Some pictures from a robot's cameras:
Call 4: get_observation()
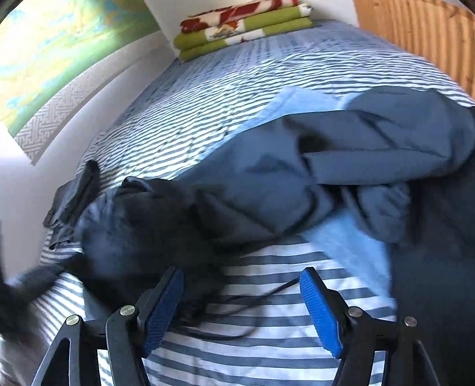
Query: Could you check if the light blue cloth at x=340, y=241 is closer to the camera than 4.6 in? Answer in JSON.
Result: {"result": false}
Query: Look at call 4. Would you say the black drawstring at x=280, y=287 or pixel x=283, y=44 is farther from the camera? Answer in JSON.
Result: {"result": "pixel x=283, y=44"}
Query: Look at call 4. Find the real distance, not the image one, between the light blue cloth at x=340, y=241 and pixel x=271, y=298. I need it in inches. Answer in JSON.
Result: {"result_in": 3.4}
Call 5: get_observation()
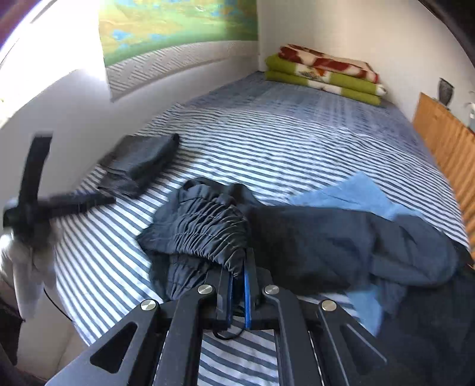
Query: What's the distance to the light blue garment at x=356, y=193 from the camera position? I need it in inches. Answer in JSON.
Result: {"result_in": 13.8}
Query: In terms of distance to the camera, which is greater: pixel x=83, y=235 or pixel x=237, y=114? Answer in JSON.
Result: {"result": "pixel x=237, y=114"}
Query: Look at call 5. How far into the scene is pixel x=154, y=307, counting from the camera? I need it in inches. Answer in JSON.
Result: {"result_in": 2.5}
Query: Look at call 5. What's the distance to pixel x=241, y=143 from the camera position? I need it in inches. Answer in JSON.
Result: {"result_in": 20.9}
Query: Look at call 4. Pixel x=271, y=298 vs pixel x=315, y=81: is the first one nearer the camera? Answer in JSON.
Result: {"result": true}
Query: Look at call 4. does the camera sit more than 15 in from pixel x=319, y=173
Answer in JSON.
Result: {"result": false}
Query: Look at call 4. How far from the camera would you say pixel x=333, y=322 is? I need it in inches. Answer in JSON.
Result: {"result_in": 2.4}
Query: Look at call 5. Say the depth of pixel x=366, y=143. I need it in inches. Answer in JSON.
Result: {"result_in": 19.6}
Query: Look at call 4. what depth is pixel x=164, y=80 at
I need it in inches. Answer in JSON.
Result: {"result_in": 41.0}
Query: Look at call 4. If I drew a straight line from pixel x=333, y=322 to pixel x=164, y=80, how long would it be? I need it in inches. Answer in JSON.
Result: {"result_in": 51.7}
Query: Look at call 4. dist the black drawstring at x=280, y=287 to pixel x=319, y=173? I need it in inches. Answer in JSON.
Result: {"result_in": 4.4}
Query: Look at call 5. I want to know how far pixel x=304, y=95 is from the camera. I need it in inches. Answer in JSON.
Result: {"result_in": 34.7}
